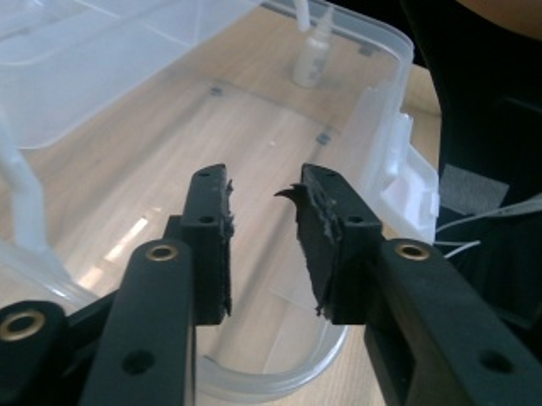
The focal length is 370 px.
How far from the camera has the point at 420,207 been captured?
22.8 centimetres

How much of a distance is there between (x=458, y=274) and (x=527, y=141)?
0.505 meters

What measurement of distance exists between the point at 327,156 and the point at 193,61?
7.60 inches

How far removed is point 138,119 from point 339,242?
0.282 m

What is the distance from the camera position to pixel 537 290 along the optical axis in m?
0.272

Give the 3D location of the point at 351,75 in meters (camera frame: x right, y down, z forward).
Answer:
(0.103, -0.165, 0.486)

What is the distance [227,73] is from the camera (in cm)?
41.1

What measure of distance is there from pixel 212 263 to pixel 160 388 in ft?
0.126

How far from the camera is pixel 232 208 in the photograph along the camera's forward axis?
0.276 meters

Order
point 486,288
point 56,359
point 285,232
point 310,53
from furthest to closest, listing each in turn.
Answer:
point 310,53 > point 486,288 > point 285,232 > point 56,359

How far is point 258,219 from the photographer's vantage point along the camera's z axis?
27.6cm

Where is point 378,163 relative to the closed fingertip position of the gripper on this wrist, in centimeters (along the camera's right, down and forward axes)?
(5.5, -2.2, 8.1)

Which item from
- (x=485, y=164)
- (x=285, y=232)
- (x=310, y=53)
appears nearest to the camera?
(x=285, y=232)

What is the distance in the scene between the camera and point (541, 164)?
19.15 inches

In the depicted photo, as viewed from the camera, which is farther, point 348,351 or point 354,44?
point 354,44

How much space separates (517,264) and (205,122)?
0.281 m

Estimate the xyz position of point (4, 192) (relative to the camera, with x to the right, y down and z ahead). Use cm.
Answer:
(-18.1, -0.8, 23.2)

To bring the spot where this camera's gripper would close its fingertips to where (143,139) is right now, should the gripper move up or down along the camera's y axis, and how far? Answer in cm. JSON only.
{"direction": "up", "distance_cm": 5.6}

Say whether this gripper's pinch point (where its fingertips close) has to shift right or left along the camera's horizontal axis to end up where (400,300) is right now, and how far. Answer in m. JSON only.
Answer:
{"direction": "right", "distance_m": 0.024}

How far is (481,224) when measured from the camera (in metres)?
0.369

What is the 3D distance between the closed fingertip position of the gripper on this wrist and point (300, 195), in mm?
14

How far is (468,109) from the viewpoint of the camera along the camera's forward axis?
52.6 cm

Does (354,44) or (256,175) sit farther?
(354,44)

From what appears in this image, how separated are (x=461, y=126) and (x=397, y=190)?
0.381m

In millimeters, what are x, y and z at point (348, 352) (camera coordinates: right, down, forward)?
(45, 89, 223)

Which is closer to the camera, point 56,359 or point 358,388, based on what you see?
point 56,359

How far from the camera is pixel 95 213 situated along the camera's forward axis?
240 millimetres
